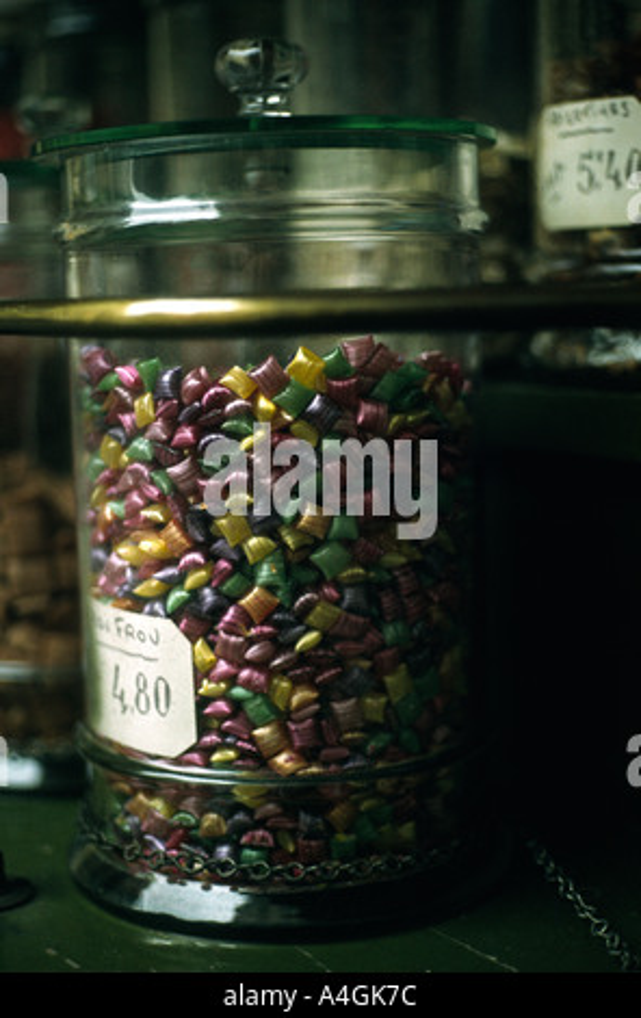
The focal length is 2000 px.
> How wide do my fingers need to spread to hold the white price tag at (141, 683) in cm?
4.6 cm
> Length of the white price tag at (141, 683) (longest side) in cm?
6.5 cm
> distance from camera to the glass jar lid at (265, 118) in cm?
80.0 cm
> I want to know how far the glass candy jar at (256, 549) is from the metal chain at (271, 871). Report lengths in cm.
13.7 cm
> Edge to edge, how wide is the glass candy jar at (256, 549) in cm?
16.4 cm
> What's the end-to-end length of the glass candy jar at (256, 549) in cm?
36.9 cm
